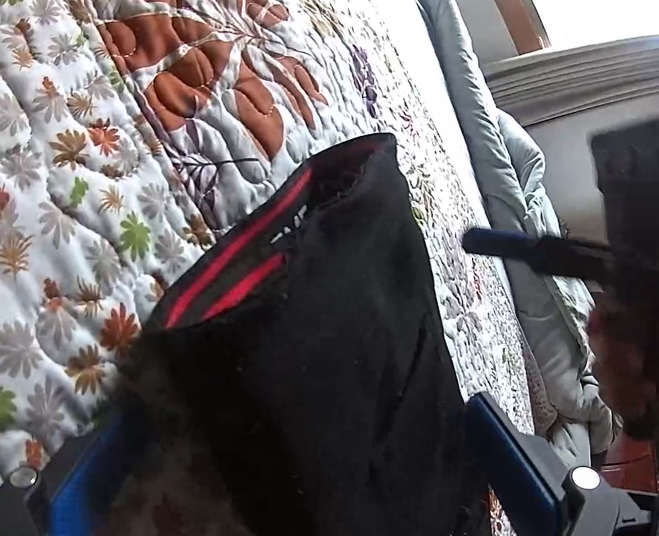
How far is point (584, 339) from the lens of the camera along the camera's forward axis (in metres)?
0.936

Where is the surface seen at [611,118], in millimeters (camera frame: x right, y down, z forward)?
(1516, -819, 1559)

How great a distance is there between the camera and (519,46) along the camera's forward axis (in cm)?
160.5

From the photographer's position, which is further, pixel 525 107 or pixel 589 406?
pixel 525 107

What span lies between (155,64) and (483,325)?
22.25 inches

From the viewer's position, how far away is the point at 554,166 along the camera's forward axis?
1.871 meters

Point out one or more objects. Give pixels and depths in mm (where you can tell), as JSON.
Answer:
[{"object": "black pants", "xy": [322, 420]}, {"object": "grey blanket", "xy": [524, 205], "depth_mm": 1030}]

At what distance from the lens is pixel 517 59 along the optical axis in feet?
5.134

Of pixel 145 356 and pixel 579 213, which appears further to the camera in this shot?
pixel 579 213

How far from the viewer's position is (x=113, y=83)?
108 millimetres

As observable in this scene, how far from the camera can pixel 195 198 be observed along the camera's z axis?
0.136 meters

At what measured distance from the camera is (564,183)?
1.920 metres

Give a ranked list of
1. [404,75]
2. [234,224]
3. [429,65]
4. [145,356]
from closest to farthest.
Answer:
1. [145,356]
2. [234,224]
3. [404,75]
4. [429,65]

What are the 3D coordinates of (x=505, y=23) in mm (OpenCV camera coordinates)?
(920, -1266, 1556)

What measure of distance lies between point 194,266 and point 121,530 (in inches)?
3.46

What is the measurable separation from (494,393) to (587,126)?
1.859 metres

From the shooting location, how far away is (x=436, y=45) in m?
1.096

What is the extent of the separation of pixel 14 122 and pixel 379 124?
0.329 m
